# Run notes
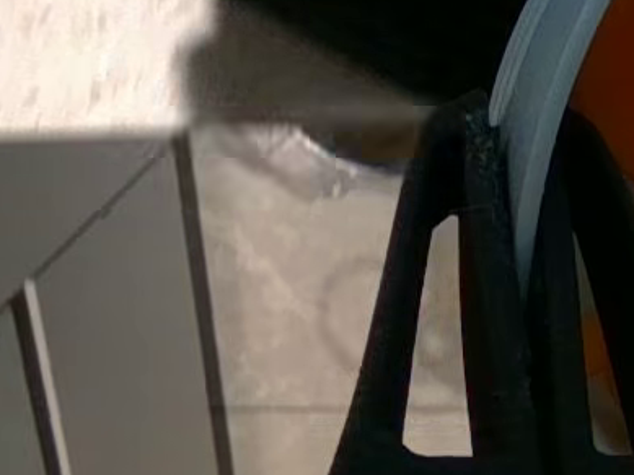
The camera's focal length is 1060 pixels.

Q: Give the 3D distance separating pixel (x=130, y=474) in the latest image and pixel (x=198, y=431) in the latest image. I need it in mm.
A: 186
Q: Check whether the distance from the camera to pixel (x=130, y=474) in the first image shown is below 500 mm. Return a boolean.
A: false
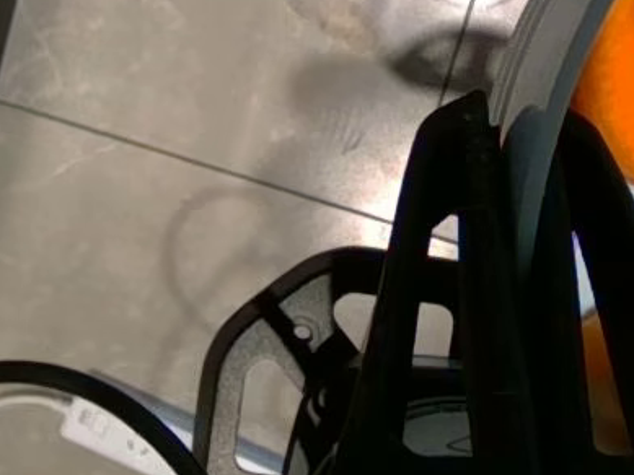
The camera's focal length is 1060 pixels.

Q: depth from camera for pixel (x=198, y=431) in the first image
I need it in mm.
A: 1118
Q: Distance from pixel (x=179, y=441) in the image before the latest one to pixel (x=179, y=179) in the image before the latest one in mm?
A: 282
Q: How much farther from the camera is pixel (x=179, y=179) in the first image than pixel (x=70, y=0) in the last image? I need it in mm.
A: 251
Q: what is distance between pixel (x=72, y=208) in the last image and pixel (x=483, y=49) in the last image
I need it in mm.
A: 384
